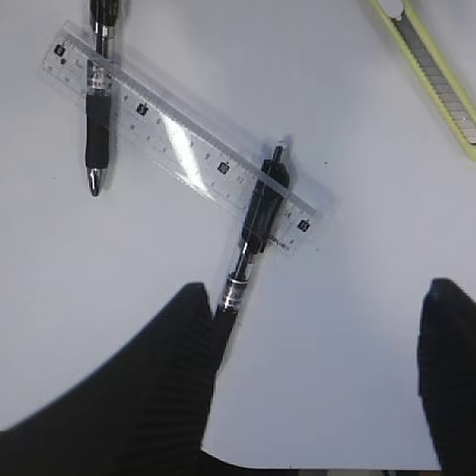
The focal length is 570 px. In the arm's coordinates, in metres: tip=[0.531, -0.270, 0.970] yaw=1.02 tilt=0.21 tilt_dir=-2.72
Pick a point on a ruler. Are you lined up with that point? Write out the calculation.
Ruler: pixel (153, 120)
Going straight down, the gripper lands at: (367, 123)
Error right in the image: about -0.107 m
Error up in the image: about 0.001 m
Image right, in the arm's axes = (cos(yaw), sin(yaw)) = (cos(1.02), sin(1.02)) = (0.523, 0.852)
Image up, in the arm's axes = (-sin(yaw), cos(yaw)) = (-0.852, 0.523)
Move = error right * image right + error up * image up = -0.107 * (0.523, 0.852) + 0.001 * (-0.852, 0.523) = (-0.057, -0.091) m
Target = tip + move = (0.531, -0.270) + (-0.057, -0.091) = (0.474, -0.361) m
Distance to move = sqrt((-0.057)^2 + (-0.091)^2) = 0.107 m
Lined up (within 0.02 m)? 0.107 >= 0.02, so no
